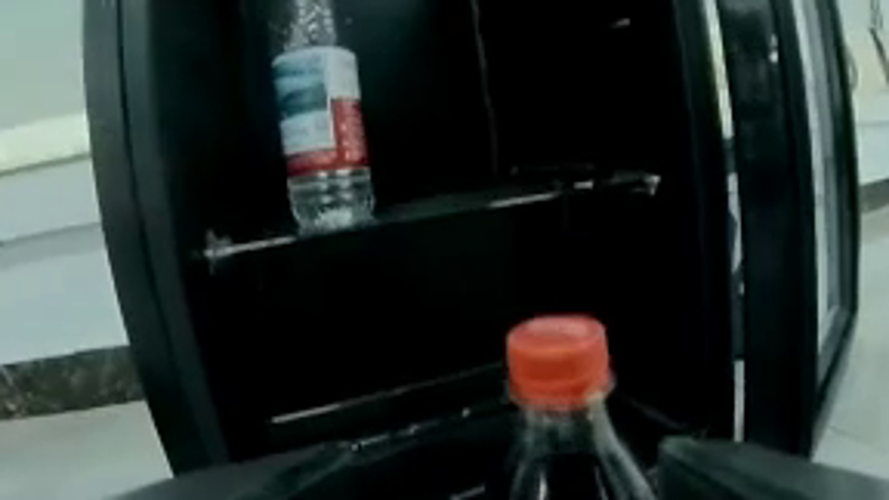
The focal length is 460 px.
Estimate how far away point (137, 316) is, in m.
0.180
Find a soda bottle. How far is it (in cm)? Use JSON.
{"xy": [319, 115], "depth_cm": 31.0}
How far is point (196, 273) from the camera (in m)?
0.206
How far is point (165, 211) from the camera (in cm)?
18.1
